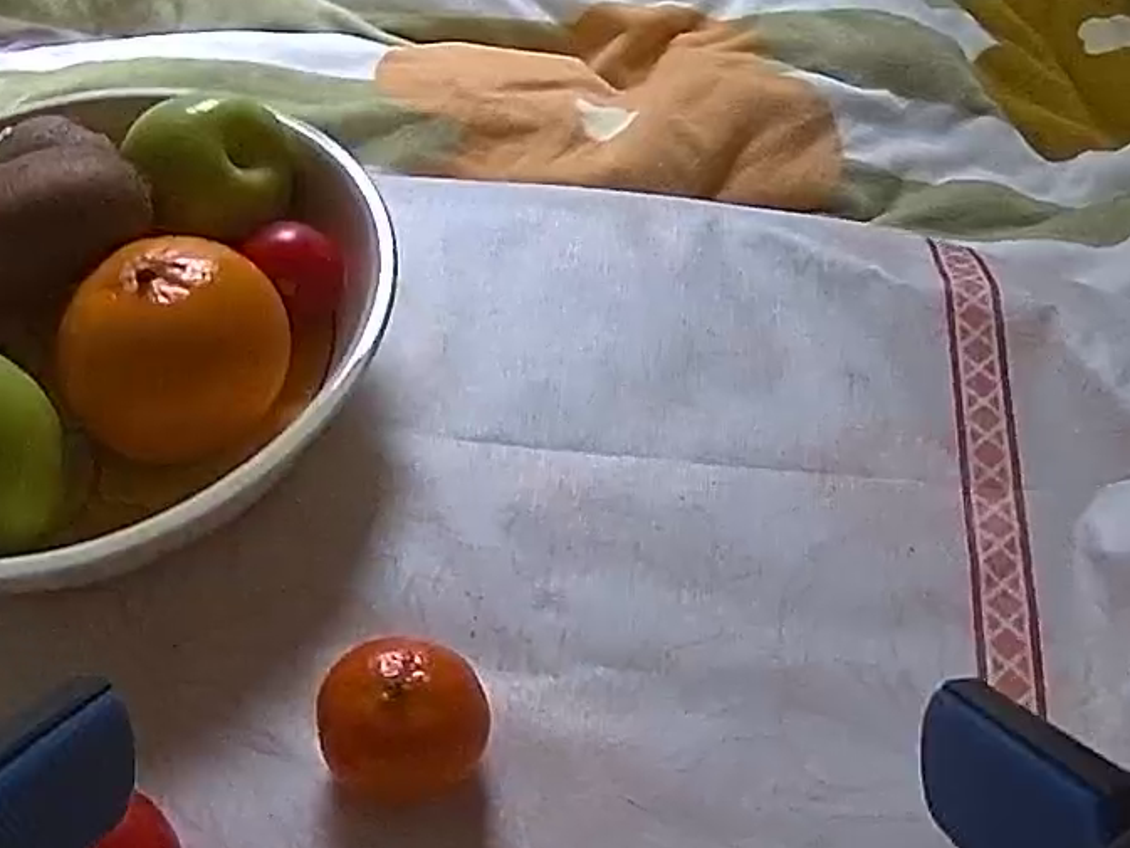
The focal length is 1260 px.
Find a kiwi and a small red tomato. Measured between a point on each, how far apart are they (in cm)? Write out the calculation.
Kiwi: pixel (49, 198), depth ≈ 30.7 cm
Small red tomato: pixel (292, 252), depth ≈ 34.0 cm
Gap across the image ≈ 6.1 cm
Depth gap = 34.0 − 30.7 = 3.3 cm
Total distance = √(gap across the image² + depth gap²) = √(6.1² + 3.3²) = 6.9 cm
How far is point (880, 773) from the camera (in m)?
0.267
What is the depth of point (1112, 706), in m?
0.272
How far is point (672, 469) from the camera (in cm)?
33.0
